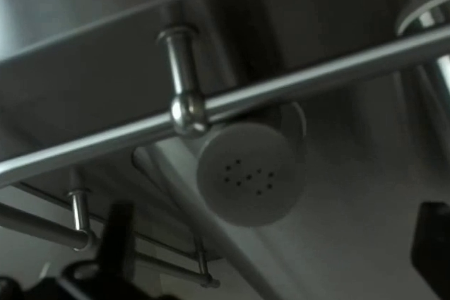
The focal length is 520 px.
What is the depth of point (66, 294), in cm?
11.0
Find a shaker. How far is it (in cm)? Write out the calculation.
Position in the image: (249, 174)
Endpoints: (196, 174), (304, 174)
Size in pixels = 304 - 196 = 108 px
Real size ≈ 3.5 cm
Distance = focal length · real size / size in pixels = 520 · 3.5 / 108 = 16.9 cm
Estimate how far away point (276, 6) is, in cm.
17.2
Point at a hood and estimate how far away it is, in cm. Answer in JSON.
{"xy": [37, 15], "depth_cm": 17.4}
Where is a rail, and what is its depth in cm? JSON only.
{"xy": [354, 63], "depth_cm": 15.3}
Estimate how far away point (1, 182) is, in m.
0.189
